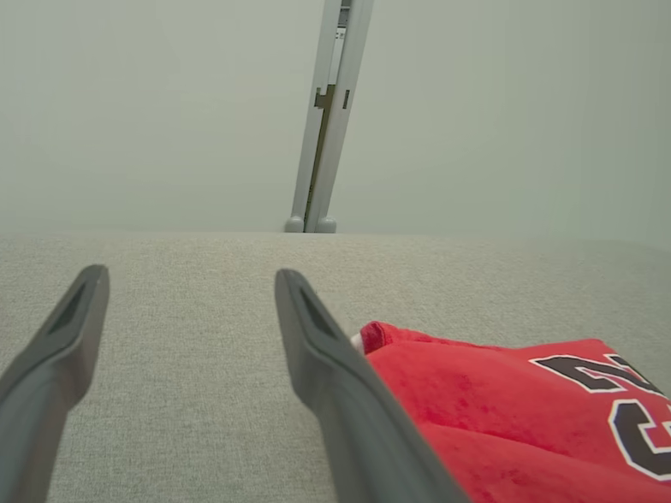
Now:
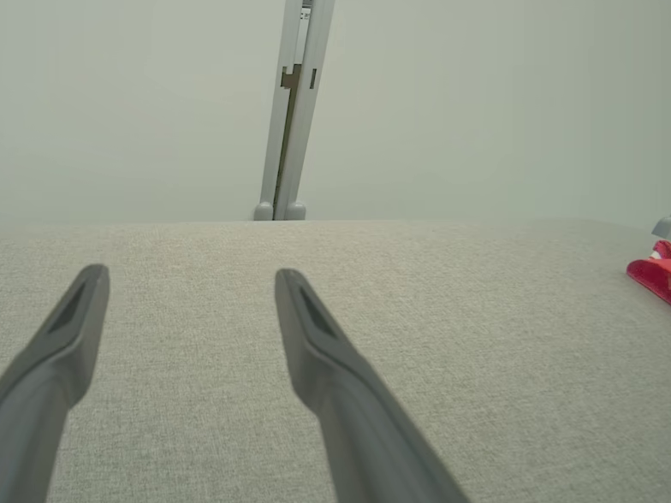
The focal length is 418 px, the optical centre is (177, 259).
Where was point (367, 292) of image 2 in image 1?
[391, 300]
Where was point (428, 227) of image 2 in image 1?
[454, 243]
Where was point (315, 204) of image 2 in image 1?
[345, 219]
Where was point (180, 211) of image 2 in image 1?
[213, 223]
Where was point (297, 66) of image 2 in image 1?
[331, 86]
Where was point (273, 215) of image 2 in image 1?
[304, 228]
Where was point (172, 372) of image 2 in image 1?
[210, 359]
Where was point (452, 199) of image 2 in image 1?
[485, 218]
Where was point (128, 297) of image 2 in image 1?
[171, 295]
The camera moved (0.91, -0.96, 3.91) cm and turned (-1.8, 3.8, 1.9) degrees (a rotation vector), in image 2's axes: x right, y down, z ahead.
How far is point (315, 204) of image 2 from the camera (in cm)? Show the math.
Match in image 1: (345, 219)
Lens distortion: small
With the camera's turn undone = (345, 219) rotated by (1.8, -3.8, -1.9) degrees = (313, 202)
Parallax in x = 313 − 315 = -2 px, too small to triangulate
Depth ≈ 89.2 cm
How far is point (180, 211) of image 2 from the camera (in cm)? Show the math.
Match in image 1: (213, 223)
Lens distortion: small
With the camera's turn undone = (213, 223) rotated by (1.8, -3.8, -1.9) degrees = (184, 209)
Parallax in x = 184 − 180 = 4 px, too small to triangulate
Depth ≈ 86.4 cm
